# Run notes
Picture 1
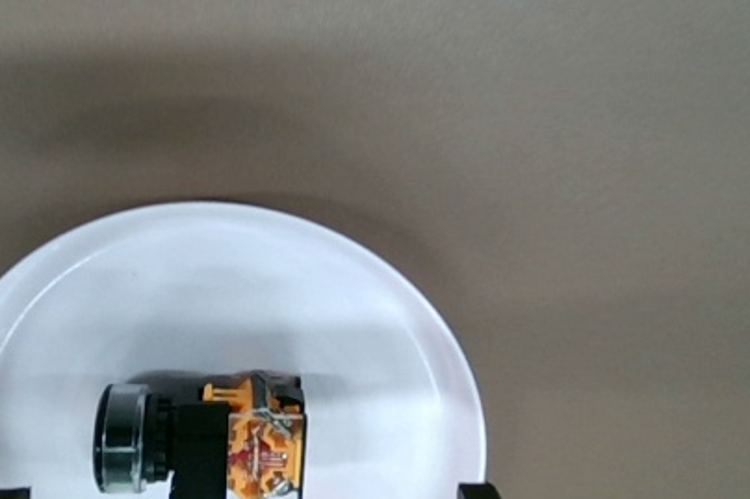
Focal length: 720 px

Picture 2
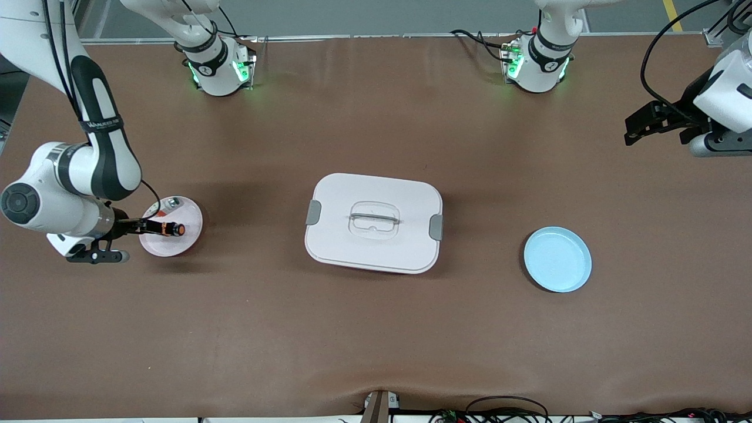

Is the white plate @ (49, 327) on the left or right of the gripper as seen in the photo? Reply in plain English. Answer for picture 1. Relative to the gripper, the white plate @ (49, 327) is on the left.
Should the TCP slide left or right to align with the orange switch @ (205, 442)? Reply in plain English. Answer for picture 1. The orange switch @ (205, 442) lies to the gripper's left.
